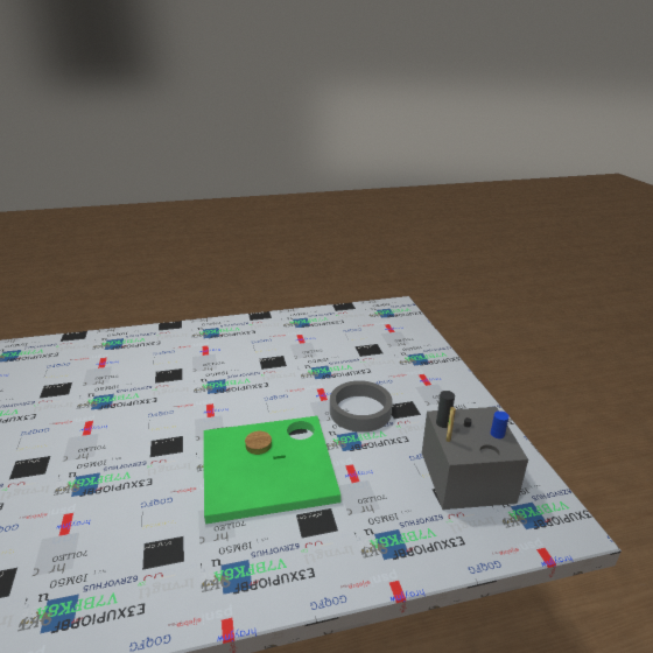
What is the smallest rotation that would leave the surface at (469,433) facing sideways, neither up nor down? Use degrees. 89
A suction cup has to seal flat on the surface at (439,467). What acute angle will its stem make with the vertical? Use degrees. 90
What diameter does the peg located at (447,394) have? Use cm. 1.8
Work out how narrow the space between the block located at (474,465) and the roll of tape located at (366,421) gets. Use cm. 7.2
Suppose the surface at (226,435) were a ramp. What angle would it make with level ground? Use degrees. 0
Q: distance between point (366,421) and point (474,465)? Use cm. 18.4
